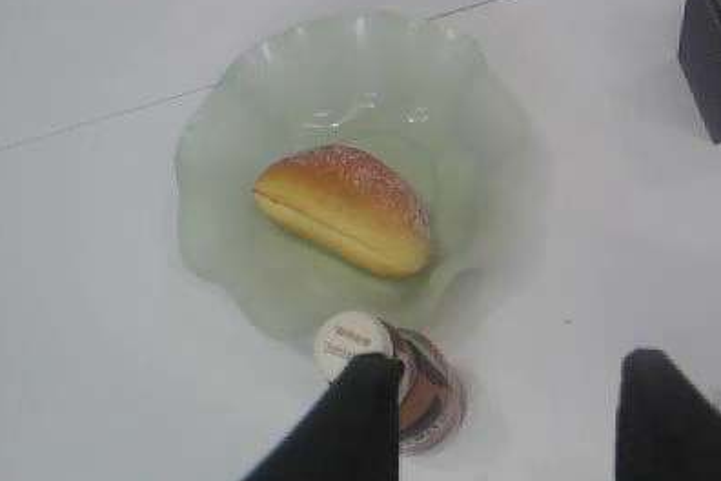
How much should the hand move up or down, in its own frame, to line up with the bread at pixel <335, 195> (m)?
0.122 m down

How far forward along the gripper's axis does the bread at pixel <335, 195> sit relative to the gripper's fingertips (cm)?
38.0 cm

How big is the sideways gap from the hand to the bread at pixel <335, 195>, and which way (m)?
0.094 m to the left

